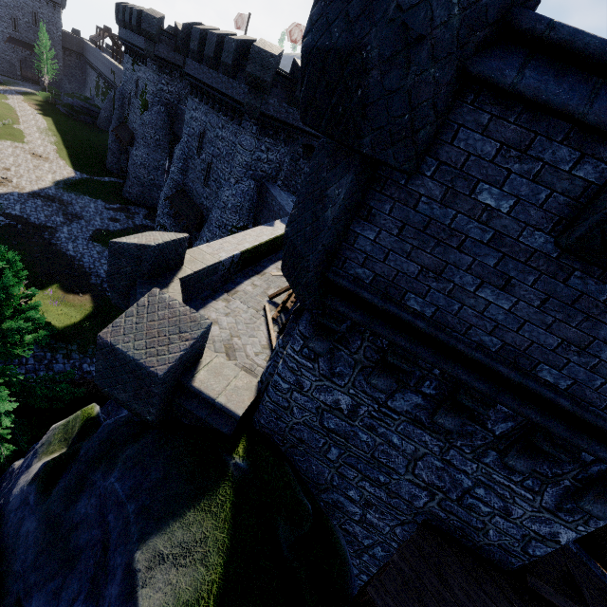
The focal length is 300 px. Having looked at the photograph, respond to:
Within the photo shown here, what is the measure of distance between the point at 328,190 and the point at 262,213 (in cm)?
1852

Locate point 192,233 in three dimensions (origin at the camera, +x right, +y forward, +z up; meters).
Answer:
(-8.26, 22.50, 5.17)

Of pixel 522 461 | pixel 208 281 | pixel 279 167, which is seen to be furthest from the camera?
pixel 279 167

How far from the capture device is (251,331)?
9.09 m

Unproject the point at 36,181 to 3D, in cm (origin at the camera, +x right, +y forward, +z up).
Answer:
(-2595, 2950, 1185)

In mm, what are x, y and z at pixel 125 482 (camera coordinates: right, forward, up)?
(-3197, 5457, -3215)

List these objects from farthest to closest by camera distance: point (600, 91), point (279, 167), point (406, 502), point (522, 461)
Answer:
point (279, 167), point (406, 502), point (522, 461), point (600, 91)

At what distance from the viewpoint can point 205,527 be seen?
465 cm

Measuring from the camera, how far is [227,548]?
175 inches

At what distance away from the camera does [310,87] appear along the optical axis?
9.88 ft

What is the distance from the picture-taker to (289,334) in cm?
555

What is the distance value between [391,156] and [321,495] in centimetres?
589

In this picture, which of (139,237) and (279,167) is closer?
(139,237)

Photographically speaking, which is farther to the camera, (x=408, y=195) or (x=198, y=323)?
(x=198, y=323)

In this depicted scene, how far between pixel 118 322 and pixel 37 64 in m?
77.3

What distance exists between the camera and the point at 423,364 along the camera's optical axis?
13.3 ft

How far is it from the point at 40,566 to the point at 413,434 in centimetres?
730

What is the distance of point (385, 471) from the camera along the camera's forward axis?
16.4ft

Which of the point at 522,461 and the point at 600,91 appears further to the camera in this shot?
the point at 522,461

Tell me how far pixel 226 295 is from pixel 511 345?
8.46 m

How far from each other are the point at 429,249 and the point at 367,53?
172 cm

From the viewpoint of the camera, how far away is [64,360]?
1545cm

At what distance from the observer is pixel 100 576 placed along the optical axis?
16.8 feet
